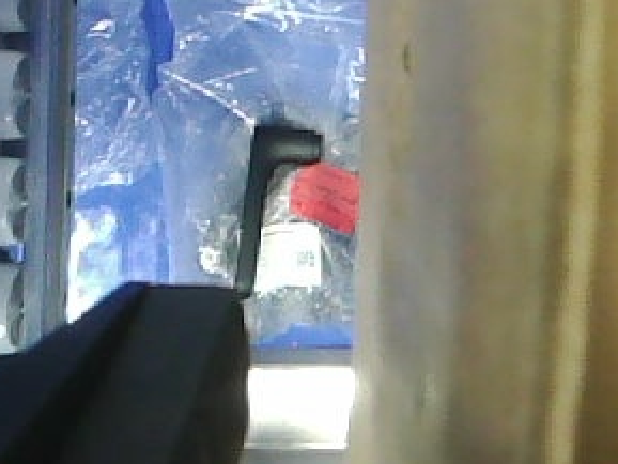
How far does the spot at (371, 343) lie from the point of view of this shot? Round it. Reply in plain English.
In this image, the depth of the spot at (371, 343) is roughly 14 cm.

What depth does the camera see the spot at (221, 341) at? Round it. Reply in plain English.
The spot at (221, 341) is at a depth of 11 cm.

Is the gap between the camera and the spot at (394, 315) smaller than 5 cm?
No.

